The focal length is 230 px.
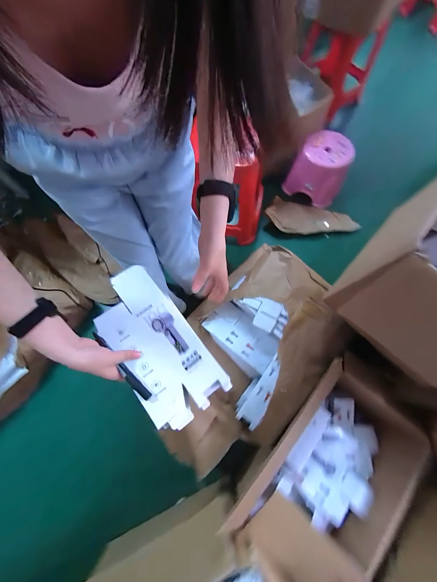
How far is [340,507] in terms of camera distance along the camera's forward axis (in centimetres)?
67.1

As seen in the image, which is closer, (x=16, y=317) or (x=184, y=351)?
(x=16, y=317)

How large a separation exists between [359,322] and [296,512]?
543mm

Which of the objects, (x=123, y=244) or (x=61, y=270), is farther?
(x=61, y=270)

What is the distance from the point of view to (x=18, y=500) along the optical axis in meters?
1.25

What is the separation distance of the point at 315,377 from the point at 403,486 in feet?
1.16

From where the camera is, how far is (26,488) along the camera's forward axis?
1.30m

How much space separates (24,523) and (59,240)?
1.52 metres

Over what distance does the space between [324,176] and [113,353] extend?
1.34 meters

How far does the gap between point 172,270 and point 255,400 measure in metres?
0.49

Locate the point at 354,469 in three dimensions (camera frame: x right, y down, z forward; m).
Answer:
(0.433, 0.570, 0.724)

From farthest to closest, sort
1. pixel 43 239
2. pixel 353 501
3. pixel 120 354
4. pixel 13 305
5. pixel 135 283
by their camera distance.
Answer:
1. pixel 43 239
2. pixel 353 501
3. pixel 135 283
4. pixel 120 354
5. pixel 13 305

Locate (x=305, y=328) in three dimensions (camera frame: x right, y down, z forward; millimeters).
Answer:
(291, 126, 758)

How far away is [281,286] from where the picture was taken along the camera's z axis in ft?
2.69

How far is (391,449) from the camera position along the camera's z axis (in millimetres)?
716

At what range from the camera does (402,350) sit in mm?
445

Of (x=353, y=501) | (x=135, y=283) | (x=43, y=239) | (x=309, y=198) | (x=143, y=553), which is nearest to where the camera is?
(x=135, y=283)

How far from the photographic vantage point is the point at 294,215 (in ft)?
3.86

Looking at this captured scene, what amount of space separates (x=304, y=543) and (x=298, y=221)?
1.19m

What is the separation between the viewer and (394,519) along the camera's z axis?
0.62m

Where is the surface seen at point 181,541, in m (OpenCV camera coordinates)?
(-0.096, 0.652, 0.589)

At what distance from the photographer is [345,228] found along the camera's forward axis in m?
1.17

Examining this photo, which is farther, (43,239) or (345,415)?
(43,239)
